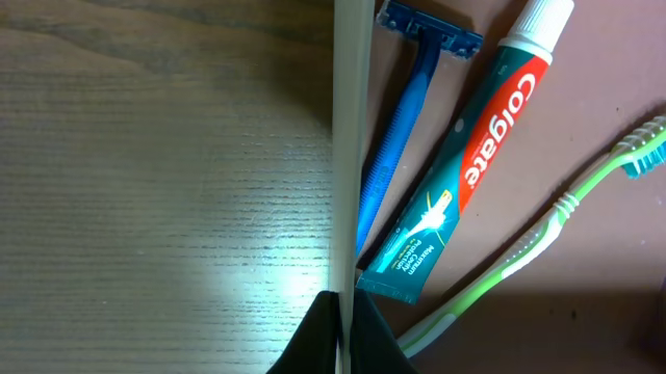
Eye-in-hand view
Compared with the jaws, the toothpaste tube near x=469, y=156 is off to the right.
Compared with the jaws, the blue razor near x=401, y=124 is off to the right.
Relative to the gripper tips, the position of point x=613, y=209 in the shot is higher.
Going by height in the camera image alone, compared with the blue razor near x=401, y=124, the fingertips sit lower.
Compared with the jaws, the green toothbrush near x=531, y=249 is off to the right.
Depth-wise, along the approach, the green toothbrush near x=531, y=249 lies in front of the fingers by 6.9 centimetres.
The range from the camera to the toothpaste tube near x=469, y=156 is 14.3 centimetres.
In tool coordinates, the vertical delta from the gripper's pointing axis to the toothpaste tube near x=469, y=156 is 2.1 centimetres up.
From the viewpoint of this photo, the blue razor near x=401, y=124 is 14.3 centimetres away.
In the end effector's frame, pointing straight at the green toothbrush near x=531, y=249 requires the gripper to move down.
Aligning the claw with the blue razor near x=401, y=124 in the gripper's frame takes 2.8 centimetres right and 3.3 centimetres up.
